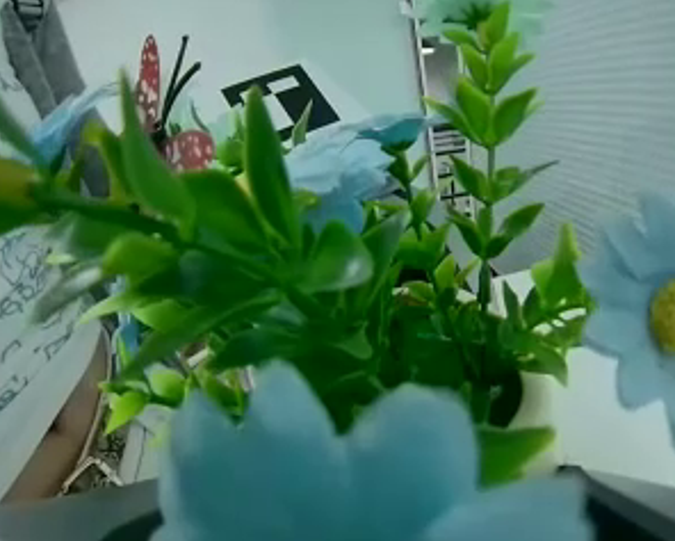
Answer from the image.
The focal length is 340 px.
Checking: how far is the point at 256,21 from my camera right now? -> 203.5 cm, roughly.
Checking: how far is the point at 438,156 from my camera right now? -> 236.1 cm, roughly.
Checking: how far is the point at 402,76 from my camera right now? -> 211.2 cm, roughly.
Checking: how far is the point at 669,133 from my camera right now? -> 39.9 cm, roughly.
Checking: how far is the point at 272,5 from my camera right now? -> 199.0 cm, roughly.
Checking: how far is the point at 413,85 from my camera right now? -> 213.1 cm, roughly.
